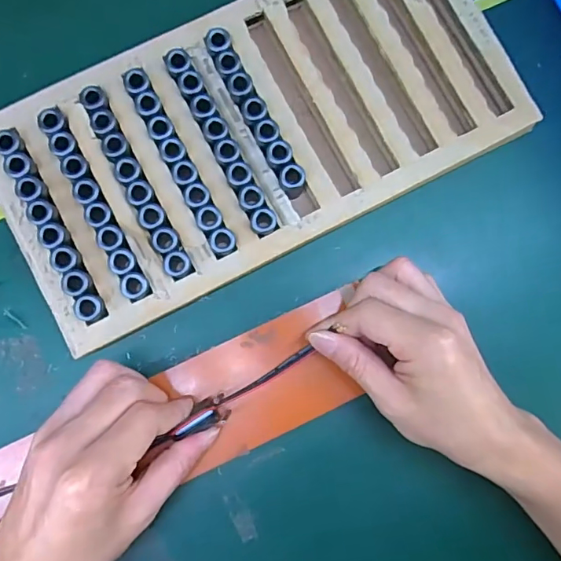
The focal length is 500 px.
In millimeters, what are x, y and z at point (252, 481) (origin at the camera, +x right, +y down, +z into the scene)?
(-19, 138, 343)

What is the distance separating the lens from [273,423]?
34.6 centimetres

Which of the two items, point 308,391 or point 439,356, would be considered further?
point 308,391

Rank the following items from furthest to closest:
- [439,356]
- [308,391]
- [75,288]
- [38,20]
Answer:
[38,20]
[308,391]
[75,288]
[439,356]

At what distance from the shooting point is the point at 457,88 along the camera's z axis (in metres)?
0.352

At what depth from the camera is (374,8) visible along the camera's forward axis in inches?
13.95

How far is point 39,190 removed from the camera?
12.83 inches

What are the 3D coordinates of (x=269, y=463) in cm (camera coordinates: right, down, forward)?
(-0.8, 12.7, 34.5)

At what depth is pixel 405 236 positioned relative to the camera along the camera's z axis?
0.368 metres

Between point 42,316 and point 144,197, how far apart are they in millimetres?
113

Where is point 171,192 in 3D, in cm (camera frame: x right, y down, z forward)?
(-7.3, -5.9, 33.4)

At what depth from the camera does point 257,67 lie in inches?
13.70

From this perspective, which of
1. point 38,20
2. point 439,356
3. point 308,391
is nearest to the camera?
point 439,356

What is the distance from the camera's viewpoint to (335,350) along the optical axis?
0.311 metres

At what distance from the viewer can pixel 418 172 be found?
13.53 inches

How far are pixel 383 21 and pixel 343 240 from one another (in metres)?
0.157

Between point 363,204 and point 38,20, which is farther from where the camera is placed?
point 38,20

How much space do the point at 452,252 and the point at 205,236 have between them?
18.4cm

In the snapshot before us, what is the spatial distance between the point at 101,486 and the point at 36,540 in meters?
0.045

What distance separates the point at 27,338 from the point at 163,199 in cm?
13.7

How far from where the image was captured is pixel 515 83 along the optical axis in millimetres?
351

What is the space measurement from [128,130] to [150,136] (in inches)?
0.64
